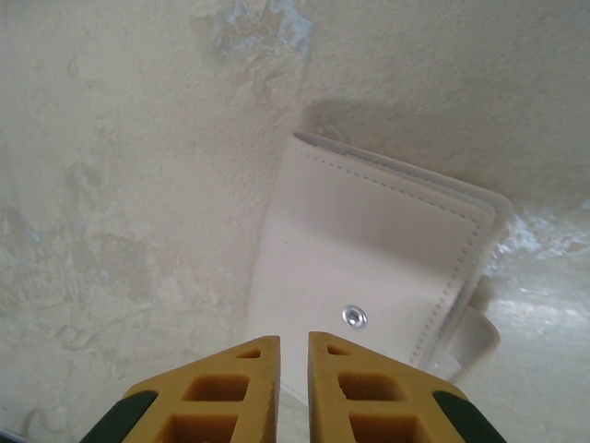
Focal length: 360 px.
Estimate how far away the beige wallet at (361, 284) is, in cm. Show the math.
Actual size ≈ 7.5 cm
Edge pixels: (258, 252), (457, 314)
Size in pixels = √((457 − 258)² + (314 − 252)²) = 208 px
Depth = focal length × actual size / size in pixels = 360 × 7.5 / 208 = 13.0 cm
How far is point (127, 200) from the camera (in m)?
0.196
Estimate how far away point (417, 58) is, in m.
0.119
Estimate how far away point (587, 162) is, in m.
0.108
